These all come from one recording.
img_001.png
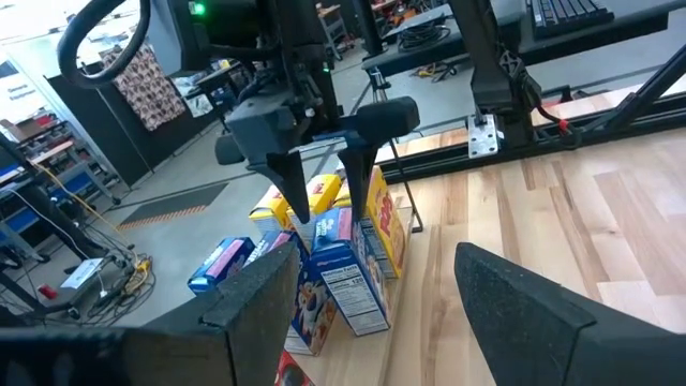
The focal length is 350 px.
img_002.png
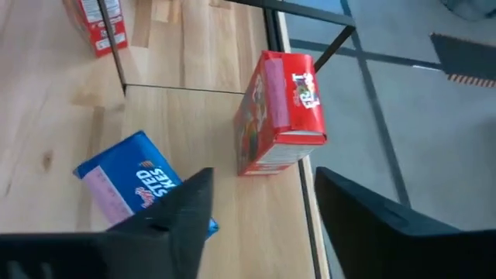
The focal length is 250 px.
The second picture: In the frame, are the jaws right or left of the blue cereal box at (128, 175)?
right
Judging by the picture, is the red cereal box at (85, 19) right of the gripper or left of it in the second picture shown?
left
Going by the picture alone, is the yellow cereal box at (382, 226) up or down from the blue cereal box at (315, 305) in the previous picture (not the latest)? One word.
up
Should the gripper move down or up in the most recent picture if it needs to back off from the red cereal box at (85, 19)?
down
